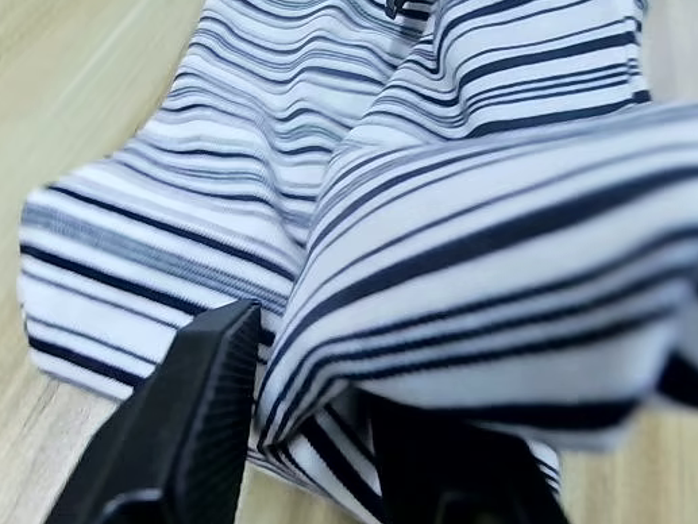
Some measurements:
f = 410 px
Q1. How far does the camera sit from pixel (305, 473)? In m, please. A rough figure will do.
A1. That's 0.10 metres.

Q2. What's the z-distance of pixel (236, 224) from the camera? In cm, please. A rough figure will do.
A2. 13 centimetres.

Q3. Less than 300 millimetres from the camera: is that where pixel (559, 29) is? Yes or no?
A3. Yes

